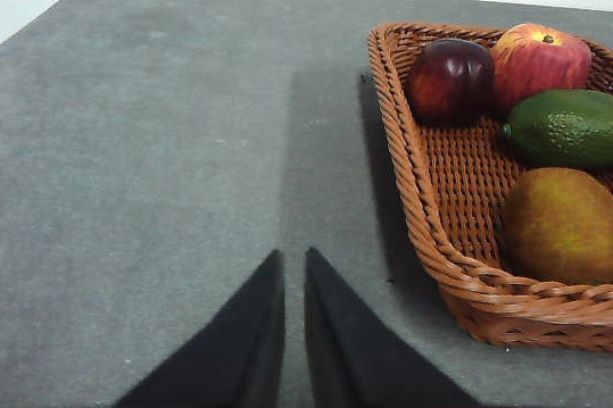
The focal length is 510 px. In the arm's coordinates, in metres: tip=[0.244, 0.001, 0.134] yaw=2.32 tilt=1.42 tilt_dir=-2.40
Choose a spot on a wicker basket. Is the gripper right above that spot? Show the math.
Wicker basket: at (423, 197)
Where the gripper would land: below the picture
Error right in the picture ≈ 0.063 m
Error up in the picture ≈ 0.106 m
Picture right, in the arm's axes = (cos(yaw), sin(yaw)) = (cos(2.32), sin(2.32)) = (-0.681, 0.732)
Picture up, in the arm's axes = (-sin(yaw), cos(yaw)) = (-0.732, -0.681)
Move = error right · picture right + error up · picture up = 0.063 · (-0.681, 0.732) + 0.106 · (-0.732, -0.681) = (-0.120, -0.026) m
Target = tip + move = (0.244, 0.001) + (-0.120, -0.026) = (0.124, -0.025) m
Distance to move = √((-0.120)² + (-0.026)²) = 0.123 m
Lined up (within 0.02 m)? 0.123 ≥ 0.02, so no
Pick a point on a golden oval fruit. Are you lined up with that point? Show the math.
Golden oval fruit: at (570, 225)
Where the gripper would land: below the picture
Error right in the picture ≈ 0.134 m
Error up in the picture ≈ 0.103 m
Picture right, in the arm's axes = (cos(yaw), sin(yaw)) = (cos(2.32), sin(2.32)) = (-0.681, 0.732)
Picture up, in the arm's axes = (-sin(yaw), cos(yaw)) = (-0.732, -0.681)
Move = error right · picture right + error up · picture up = 0.134 · (-0.681, 0.732) + 0.103 · (-0.732, -0.681) = (-0.167, 0.028) m
Target = tip + move = (0.244, 0.001) + (-0.167, 0.028) = (0.077, 0.029) m
Distance to move = √((-0.167)² + 0.028²) = 0.169 m
Lined up (within 0.02 m)? 0.169 ≥ 0.02, so no
